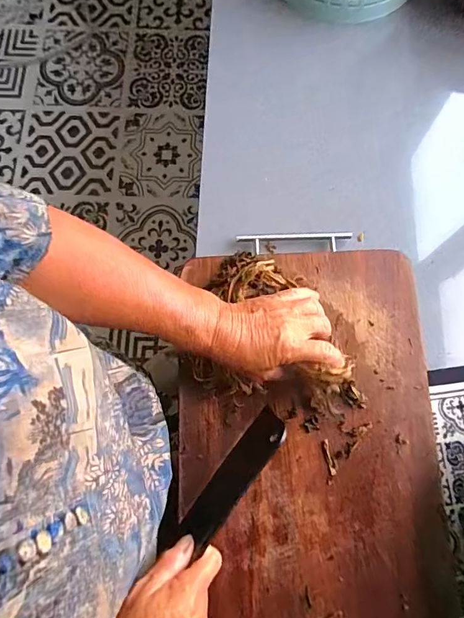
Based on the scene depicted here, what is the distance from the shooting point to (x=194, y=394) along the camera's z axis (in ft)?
1.548

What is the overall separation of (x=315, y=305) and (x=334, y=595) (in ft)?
0.950

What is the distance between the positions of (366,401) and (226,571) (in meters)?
0.223

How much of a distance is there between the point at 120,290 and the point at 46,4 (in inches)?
73.58

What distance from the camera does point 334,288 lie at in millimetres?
491

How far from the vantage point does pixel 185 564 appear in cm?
37.1

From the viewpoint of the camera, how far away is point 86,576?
0.264 meters

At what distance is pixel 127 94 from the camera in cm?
155.8

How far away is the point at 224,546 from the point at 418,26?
0.815 metres

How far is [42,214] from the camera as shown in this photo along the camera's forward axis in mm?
308

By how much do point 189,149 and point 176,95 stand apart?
234 mm

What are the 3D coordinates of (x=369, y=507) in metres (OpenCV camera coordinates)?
(0.147, 0.207, 0.435)

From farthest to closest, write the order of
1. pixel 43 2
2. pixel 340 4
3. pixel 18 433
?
pixel 43 2 > pixel 340 4 > pixel 18 433

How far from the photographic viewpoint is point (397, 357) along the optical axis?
46.7 cm

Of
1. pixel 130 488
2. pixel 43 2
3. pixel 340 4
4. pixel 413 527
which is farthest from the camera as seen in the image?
pixel 43 2

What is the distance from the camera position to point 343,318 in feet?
1.586

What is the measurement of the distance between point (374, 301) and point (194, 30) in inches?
62.21

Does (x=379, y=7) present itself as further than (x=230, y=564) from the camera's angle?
Yes

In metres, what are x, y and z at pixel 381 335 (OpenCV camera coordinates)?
(0.176, 0.030, 0.474)

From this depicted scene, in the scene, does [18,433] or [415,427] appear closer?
[18,433]

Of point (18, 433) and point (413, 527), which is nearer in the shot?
point (18, 433)

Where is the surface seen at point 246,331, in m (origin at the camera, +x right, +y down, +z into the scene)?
(0.017, 0.020, 0.392)

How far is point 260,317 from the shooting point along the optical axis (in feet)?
1.317
